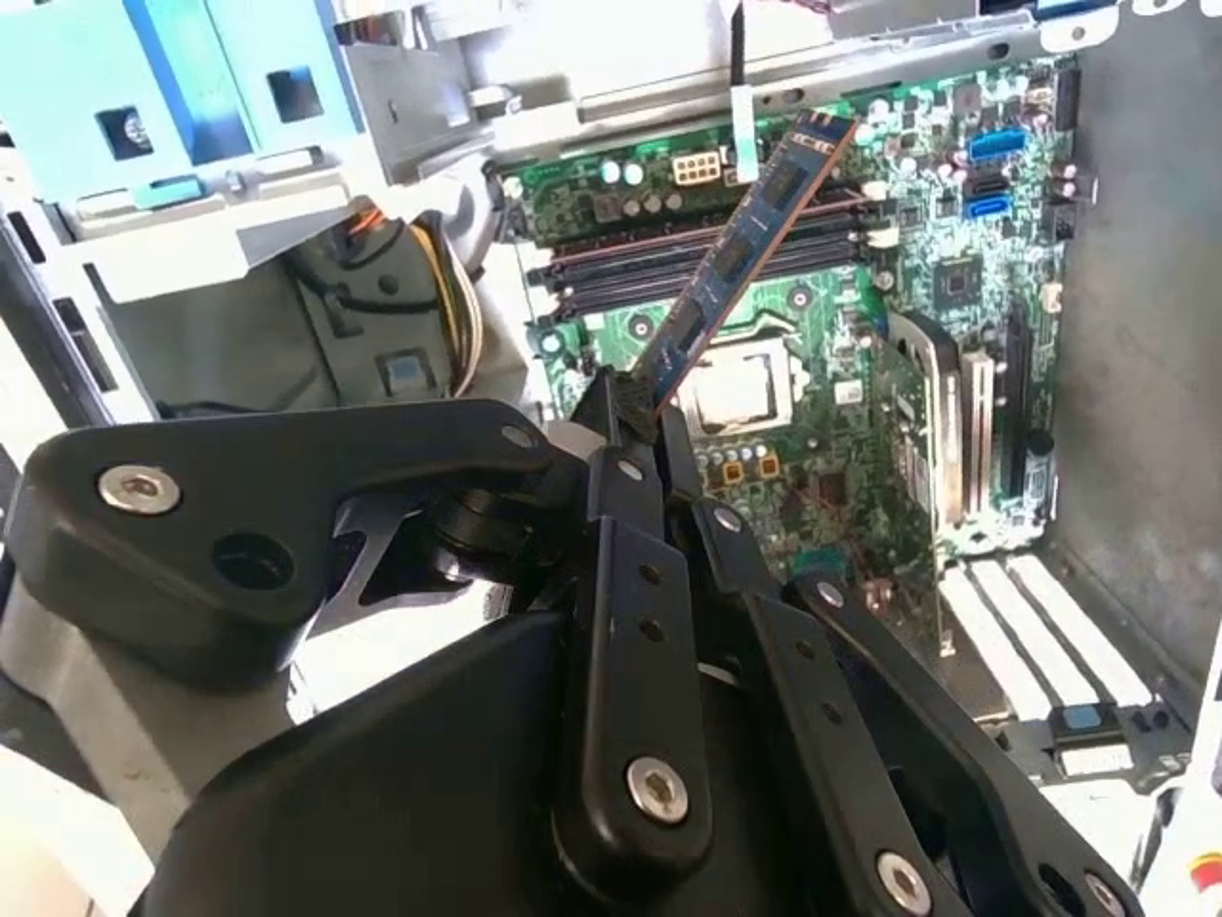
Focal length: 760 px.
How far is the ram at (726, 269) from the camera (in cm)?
14.5
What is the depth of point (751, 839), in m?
0.070
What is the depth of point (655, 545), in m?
0.100
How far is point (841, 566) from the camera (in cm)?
40.7
